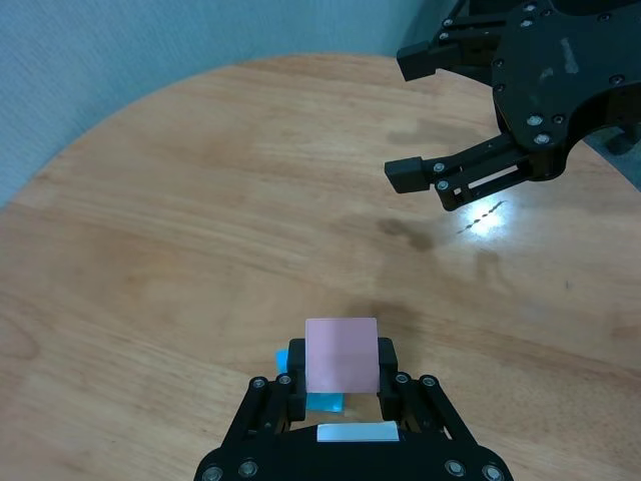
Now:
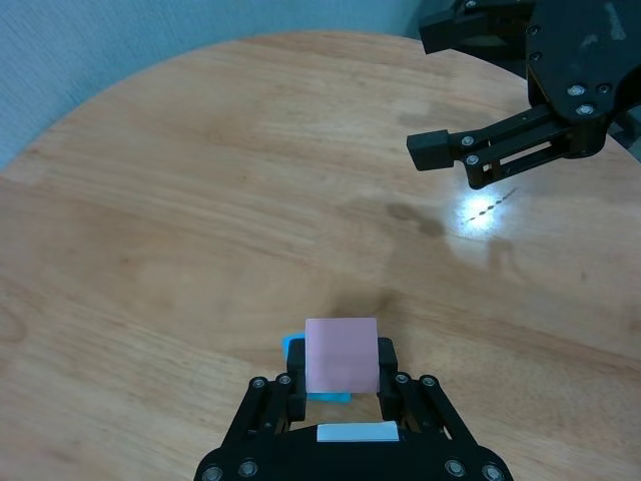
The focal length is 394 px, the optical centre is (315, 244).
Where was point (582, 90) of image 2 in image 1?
[540, 120]
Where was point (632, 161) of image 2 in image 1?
[614, 173]
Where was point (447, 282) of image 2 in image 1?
[435, 293]
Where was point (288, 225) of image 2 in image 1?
[284, 243]
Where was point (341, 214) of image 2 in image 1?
[333, 231]
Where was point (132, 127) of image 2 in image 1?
[135, 152]
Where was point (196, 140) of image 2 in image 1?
[196, 163]
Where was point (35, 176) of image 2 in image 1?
[45, 201]
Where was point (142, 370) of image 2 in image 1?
[147, 383]
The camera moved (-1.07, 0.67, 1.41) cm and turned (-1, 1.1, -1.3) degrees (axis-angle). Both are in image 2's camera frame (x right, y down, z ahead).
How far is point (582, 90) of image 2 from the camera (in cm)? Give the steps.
In image 1: (540, 120)
Lens distortion: small
Without the rotation = (540, 120) rotated by (1, -1.1, 1.3) degrees = (534, 119)
Disparity in x = 534 - 582 = -48 px
Pixels from centre = 534 - 315 = 219 px
Depth = (focal length * move right - pixels from centre * move ahead) / disparity = (394 * (-1.07) - 219 * 1.41) / (-48) = (-421.58 - 308.79) / (-48) = -730.37 / (-48) = 15.2 cm
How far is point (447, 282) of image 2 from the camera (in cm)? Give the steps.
In image 1: (435, 293)
Lens distortion: small
Without the rotation = (435, 293) rotated by (1, -1.1, 1.3) degrees = (425, 288)
Disparity in x = 425 - 447 = -22 px
Pixels from centre = 425 - 315 = 110 px
Depth = (focal length * move right - pixels from centre * move ahead) / disparity = (394 * (-1.07) - 110 * 1.41) / (-22) = (-421.58 - 155.1) / (-22) = -576.68 / (-22) = 26.2 cm
